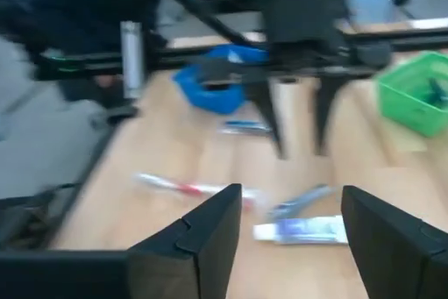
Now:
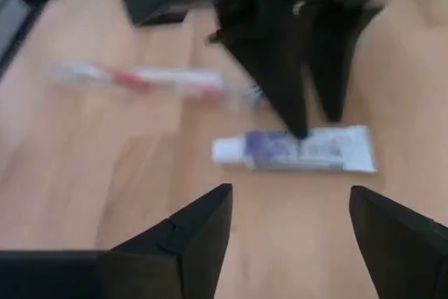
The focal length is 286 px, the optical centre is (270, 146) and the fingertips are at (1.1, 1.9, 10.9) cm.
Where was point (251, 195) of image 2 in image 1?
[277, 262]
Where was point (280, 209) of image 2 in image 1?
[297, 270]
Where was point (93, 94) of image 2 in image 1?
[160, 198]
